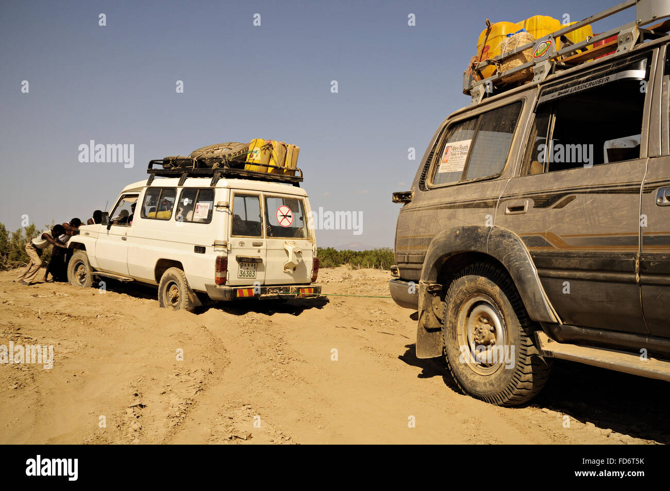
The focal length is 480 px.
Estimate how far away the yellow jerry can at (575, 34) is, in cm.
406.6
